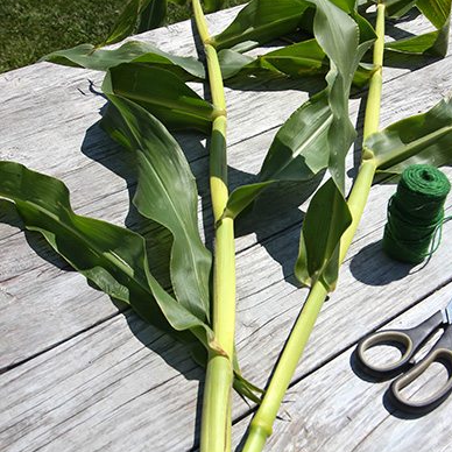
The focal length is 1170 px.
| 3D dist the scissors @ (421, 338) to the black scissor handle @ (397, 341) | 0.023 m |
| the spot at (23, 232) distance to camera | 1.195 m |
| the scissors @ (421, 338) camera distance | 1.086 m |
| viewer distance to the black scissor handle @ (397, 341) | 1.095 m |
